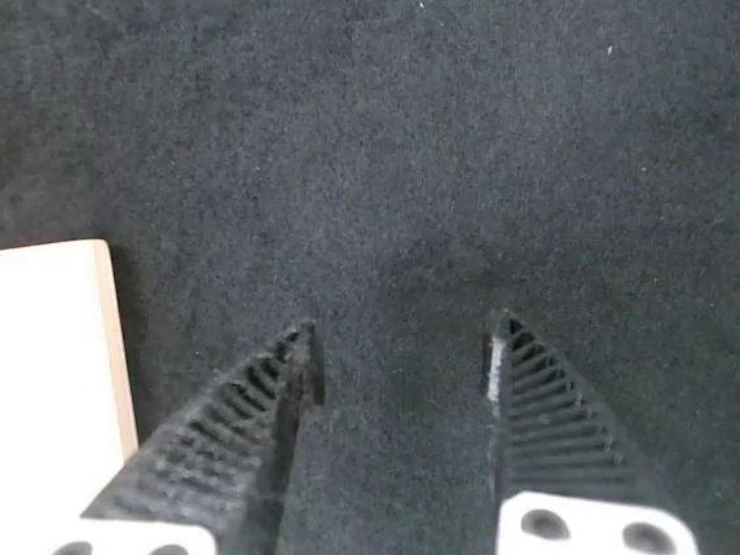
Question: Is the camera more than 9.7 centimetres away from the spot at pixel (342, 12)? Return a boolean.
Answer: true

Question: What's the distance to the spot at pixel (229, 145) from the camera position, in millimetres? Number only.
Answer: 151

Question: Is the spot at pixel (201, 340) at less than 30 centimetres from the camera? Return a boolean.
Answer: true

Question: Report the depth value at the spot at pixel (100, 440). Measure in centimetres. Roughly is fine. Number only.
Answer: 15

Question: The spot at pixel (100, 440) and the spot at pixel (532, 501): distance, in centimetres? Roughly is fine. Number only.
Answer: 11

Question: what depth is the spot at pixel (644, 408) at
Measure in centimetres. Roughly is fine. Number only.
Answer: 15

